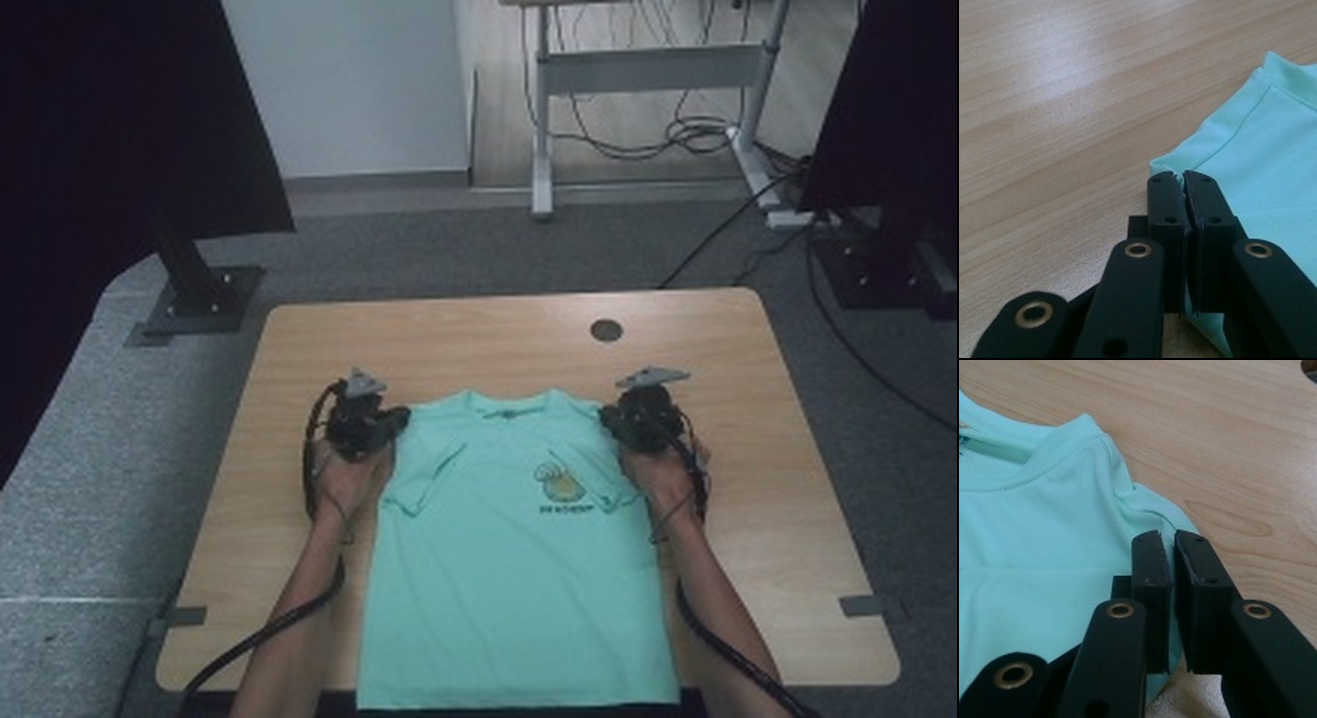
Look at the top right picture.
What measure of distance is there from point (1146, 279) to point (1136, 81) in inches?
4.77

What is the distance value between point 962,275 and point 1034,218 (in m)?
0.029

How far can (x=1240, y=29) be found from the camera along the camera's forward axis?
0.616 ft

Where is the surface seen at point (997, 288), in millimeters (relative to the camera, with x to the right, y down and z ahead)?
(-46, 36, 107)

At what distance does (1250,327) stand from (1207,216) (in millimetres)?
26

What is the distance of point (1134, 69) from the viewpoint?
0.167 metres

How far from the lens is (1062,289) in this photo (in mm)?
107

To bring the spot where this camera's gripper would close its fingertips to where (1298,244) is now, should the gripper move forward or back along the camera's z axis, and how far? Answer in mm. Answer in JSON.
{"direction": "back", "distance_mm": 17}

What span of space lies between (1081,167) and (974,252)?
1.94 inches

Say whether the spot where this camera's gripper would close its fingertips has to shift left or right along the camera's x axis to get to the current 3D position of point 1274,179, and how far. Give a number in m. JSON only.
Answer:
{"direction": "right", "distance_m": 0.034}

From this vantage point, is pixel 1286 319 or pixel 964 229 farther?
pixel 964 229

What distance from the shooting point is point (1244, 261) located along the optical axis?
0.216ft

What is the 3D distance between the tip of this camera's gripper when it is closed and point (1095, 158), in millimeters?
42

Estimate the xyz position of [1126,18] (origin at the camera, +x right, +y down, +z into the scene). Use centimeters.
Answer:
(-0.7, -9.5, 19.2)

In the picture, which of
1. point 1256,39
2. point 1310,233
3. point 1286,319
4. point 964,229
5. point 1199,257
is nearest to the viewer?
point 1286,319

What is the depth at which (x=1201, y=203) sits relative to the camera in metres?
0.084

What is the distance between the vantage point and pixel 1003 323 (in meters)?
0.056

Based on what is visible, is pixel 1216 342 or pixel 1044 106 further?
pixel 1044 106

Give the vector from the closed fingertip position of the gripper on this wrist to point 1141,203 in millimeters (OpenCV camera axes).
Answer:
(-13, 2, 11)

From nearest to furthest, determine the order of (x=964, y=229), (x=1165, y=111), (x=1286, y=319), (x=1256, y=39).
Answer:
(x=1286, y=319)
(x=964, y=229)
(x=1165, y=111)
(x=1256, y=39)

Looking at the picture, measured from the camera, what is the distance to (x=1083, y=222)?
0.393 ft

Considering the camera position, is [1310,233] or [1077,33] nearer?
[1310,233]

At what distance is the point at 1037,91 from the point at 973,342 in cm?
10.9

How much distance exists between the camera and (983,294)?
10.6 centimetres

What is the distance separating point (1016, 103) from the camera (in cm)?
15.3

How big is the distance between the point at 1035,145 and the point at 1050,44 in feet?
0.232

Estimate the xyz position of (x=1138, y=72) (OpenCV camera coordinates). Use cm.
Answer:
(0.1, -5.5, 16.6)
